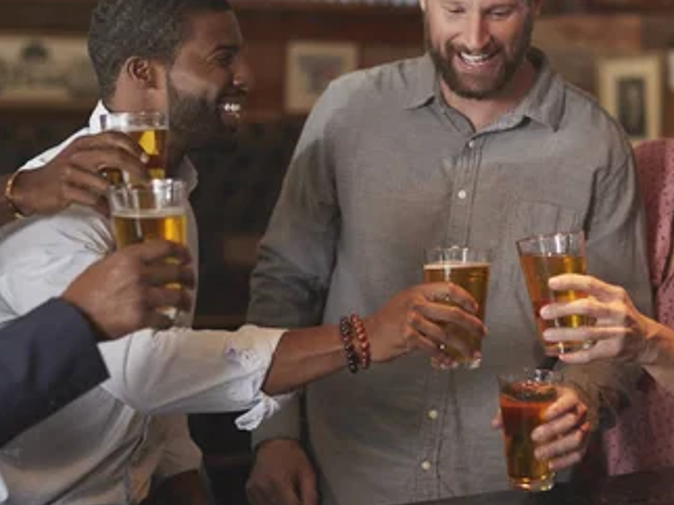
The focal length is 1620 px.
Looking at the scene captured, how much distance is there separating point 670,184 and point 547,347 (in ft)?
2.47

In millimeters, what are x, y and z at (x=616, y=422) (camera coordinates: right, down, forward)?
(496, 302, 2870)

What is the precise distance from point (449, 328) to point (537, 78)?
0.76 metres

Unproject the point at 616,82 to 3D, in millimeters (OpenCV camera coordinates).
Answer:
(1170, -712, 6739)

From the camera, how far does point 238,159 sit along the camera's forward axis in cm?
718

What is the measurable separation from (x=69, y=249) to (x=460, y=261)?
58 centimetres

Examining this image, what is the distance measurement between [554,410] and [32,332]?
0.90 metres

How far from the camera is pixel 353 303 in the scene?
2986 mm

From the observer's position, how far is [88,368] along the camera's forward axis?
184cm

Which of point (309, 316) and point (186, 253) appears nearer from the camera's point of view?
point (186, 253)

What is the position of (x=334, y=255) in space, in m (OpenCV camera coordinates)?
(0.00, 0.01, 3.05)

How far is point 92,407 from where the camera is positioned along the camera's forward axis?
246 cm

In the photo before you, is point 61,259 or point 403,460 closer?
point 61,259

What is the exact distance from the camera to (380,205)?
2.98m

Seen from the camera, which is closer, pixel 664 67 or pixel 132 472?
pixel 132 472

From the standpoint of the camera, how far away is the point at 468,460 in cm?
296

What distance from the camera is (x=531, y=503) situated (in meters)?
2.39

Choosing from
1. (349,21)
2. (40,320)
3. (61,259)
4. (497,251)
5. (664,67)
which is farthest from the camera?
(349,21)

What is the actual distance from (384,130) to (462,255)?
56 centimetres

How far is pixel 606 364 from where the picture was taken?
279 cm

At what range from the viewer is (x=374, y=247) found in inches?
117

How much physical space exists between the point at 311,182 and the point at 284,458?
1.68 ft

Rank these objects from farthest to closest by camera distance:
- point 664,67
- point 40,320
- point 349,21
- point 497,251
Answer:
point 349,21 > point 664,67 > point 497,251 > point 40,320
